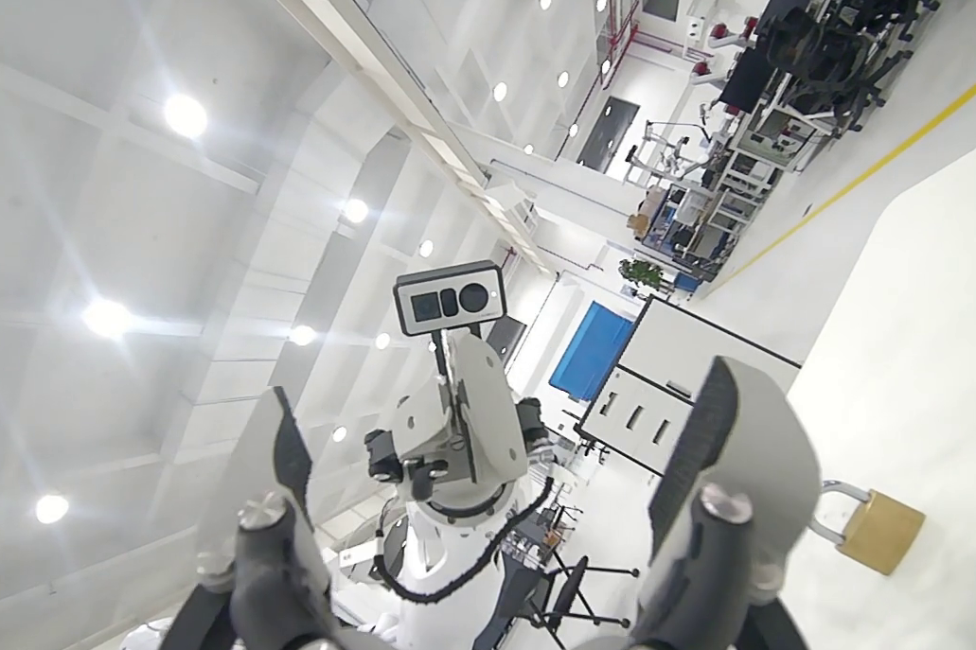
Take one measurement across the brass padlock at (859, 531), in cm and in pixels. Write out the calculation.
Actual span ≈ 4.4 cm
Edges: (847, 557), (878, 492)
Apparent span = √((878 - 847)² + (557 - 492)²) = 72 px
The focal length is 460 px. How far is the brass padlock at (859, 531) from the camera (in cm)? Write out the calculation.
Depth = focal length · actual span / apparent span = 460 · 4.4 / 72 = 28.1 cm
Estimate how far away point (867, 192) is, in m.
2.708
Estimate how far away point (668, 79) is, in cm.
596.2
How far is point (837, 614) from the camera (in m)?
0.283
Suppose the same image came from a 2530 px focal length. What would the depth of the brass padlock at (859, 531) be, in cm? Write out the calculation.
Depth = focal length · actual span / apparent span = 2530 · 4.4 / 72 = 154.6 cm
